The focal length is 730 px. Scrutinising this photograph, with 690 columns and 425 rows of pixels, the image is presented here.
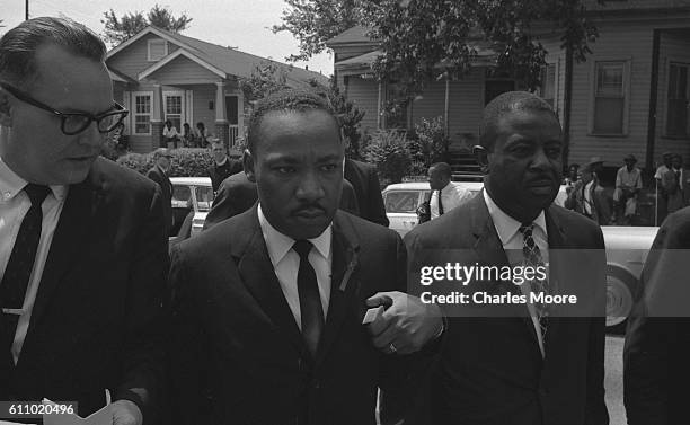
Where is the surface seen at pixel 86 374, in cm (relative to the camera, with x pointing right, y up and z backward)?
(-73, -46, -206)

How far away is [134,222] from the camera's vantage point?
2148 millimetres

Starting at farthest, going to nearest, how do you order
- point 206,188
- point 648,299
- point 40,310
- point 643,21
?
point 643,21 > point 206,188 > point 648,299 > point 40,310

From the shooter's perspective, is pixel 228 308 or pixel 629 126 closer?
pixel 228 308

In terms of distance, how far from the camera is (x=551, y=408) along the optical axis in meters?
2.50

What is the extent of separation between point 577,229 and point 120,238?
1.66 meters

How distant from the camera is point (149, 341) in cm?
217

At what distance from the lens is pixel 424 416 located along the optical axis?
2375mm

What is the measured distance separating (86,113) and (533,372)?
5.47 feet

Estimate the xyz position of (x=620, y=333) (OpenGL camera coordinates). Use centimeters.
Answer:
(304, -133, -811)

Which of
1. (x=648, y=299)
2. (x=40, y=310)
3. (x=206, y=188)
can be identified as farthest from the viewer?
(x=206, y=188)

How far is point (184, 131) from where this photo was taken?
3206cm

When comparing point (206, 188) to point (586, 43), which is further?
point (586, 43)

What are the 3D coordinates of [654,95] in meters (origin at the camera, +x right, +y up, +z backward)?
(8.05, 3.05, -19.09)

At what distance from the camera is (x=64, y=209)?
2.06m

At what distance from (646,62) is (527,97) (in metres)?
18.3

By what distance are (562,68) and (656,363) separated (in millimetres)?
19051

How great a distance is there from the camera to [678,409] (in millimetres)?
2508

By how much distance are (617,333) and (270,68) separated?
2626 centimetres

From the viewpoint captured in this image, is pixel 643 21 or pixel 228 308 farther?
pixel 643 21

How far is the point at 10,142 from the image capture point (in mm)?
2029

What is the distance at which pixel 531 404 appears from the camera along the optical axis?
249cm

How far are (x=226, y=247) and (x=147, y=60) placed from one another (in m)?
34.6
